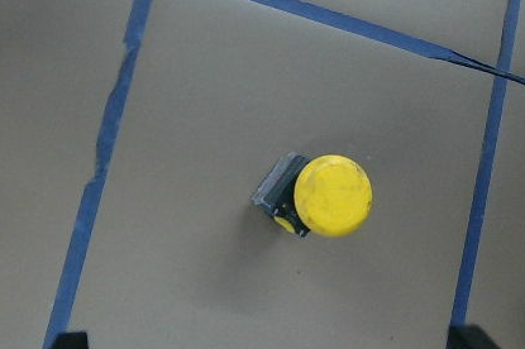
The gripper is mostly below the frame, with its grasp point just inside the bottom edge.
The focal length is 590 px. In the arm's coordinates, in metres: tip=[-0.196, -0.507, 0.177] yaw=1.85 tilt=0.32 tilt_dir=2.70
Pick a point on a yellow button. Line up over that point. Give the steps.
Yellow button: pixel (334, 190)
Spot straight below the gripper: (177, 273)
Offset right in the picture ≈ 0.064 m
Offset up in the picture ≈ 0.043 m
Picture right, in the arm's axes = (cos(yaw), sin(yaw)) = (cos(1.85), sin(1.85)) = (-0.276, 0.961)
Picture up, in the arm's axes = (-sin(yaw), cos(yaw)) = (-0.961, -0.276)
Move = offset right * picture right + offset up * picture up = 0.064 * (-0.276, 0.961) + 0.043 * (-0.961, -0.276) = (-0.059, 0.050) m
New position = tip + move = (-0.196, -0.507) + (-0.059, 0.050) = (-0.255, -0.457) m
Length of the move = sqrt((-0.059)^2 + 0.050^2) = 0.077 m
Lined up before moving (within 0.02 m)? 0.077 >= 0.02, so no
